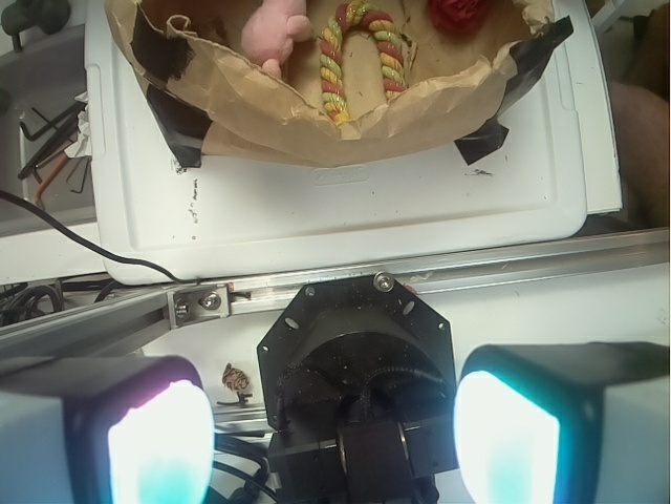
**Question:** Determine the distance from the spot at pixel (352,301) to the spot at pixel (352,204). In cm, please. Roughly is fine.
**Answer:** Straight line: 8cm.

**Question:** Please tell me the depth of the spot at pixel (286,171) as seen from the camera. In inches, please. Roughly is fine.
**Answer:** About 11in from the camera.

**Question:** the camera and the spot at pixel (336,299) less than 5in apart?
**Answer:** no

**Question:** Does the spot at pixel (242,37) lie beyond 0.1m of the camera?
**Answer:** yes

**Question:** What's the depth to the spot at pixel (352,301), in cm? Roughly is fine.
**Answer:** 28cm or so.

